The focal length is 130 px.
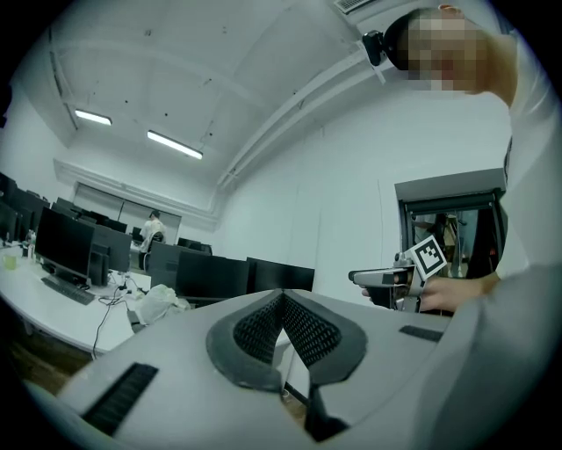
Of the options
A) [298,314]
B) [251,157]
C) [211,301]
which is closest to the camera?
[298,314]

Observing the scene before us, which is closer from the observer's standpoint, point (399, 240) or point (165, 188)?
point (399, 240)

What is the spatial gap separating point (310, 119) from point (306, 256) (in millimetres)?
1774

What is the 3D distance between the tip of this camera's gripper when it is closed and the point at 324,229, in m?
0.960

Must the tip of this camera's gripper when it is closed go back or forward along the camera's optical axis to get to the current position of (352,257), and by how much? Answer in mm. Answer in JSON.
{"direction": "forward", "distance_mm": 674}

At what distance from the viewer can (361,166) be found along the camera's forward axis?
88.3cm

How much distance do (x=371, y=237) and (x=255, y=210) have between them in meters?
1.665

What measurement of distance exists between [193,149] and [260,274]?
2.539 meters

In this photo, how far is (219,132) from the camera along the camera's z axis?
2255mm

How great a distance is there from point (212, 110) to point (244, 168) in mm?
1454

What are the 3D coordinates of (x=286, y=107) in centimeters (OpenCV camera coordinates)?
(5.8, -130.9, 119.9)

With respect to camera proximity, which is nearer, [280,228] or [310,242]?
[310,242]

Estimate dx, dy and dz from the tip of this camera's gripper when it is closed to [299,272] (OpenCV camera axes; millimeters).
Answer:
(126, 310, 863)

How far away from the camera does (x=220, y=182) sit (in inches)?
125.95

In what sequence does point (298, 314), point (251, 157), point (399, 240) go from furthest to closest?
point (251, 157) → point (399, 240) → point (298, 314)

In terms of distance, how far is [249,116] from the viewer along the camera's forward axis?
1926mm

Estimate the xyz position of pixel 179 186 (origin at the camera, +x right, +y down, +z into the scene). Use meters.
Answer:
(-2.636, -0.977, 2.869)

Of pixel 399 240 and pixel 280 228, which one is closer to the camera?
pixel 399 240

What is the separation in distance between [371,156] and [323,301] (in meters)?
1.140

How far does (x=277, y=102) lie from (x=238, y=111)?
2.323 ft

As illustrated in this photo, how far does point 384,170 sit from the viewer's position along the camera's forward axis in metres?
0.736

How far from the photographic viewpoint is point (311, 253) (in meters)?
1.043

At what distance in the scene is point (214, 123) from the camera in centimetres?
204.3

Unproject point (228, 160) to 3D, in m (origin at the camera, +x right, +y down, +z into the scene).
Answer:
(-1.305, -1.588, 2.968)

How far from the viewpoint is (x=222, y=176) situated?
2920 mm

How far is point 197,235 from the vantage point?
338.3cm

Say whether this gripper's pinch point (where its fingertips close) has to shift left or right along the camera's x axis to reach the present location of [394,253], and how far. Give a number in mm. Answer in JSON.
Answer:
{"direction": "right", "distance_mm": 617}
